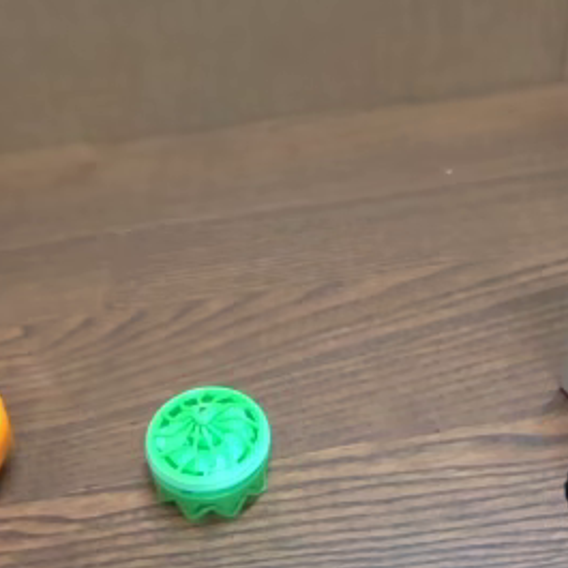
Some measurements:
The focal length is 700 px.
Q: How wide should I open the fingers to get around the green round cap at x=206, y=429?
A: 1.9 inches
